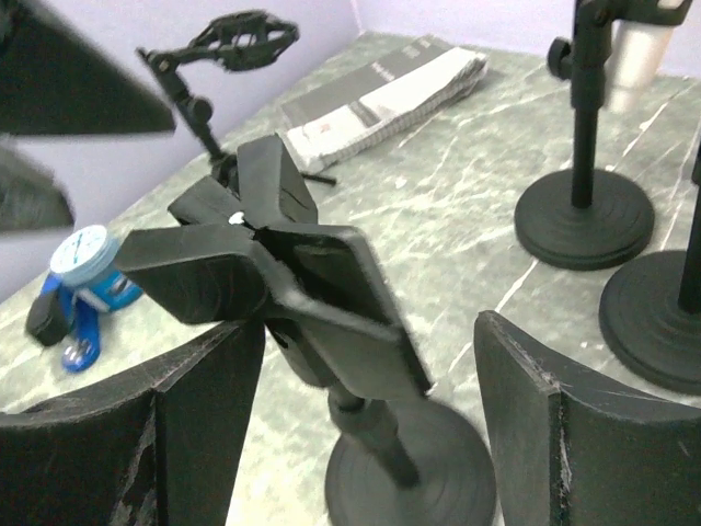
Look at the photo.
[request] What depth would a depth sensor at the camera report for the surface at (198,122) in cm? Tell me briefly.
[reply] Maybe 43.5 cm.
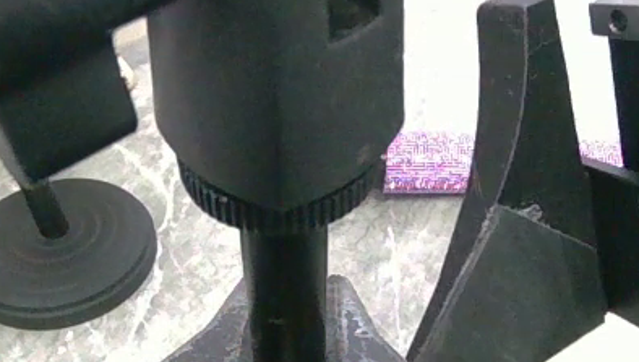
[request] What depth would a depth sensor at the camera report for the surface at (527,305) in cm? Tell me briefly.
[reply] Maybe 19.0 cm.
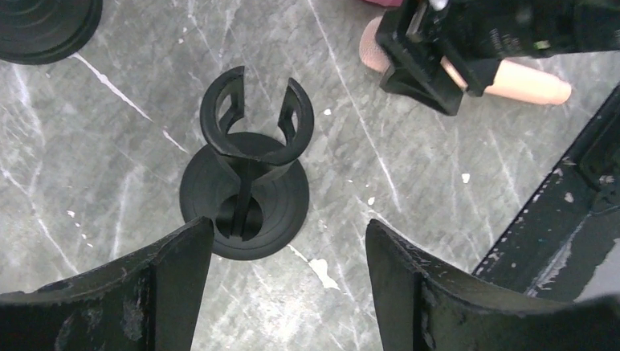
[request] What depth would a depth sensor at the camera report for the surface at (221,266) in cm? Tell me briefly.
[reply] Maybe 30.6 cm.
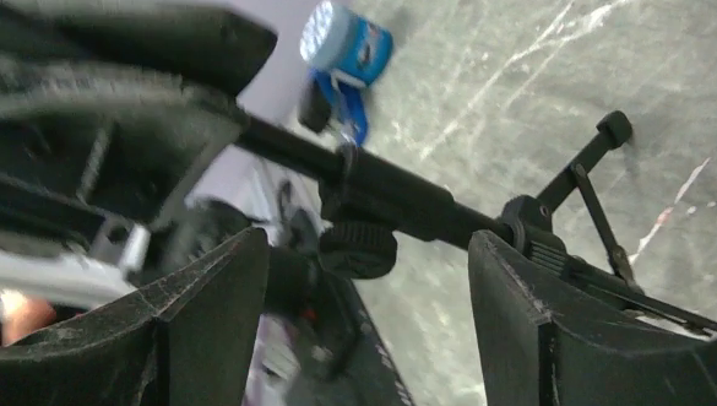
[request] What depth would a depth sensor at the camera report for the surface at (221,334) in cm? Tell me briefly.
[reply] Maybe 10.9 cm.
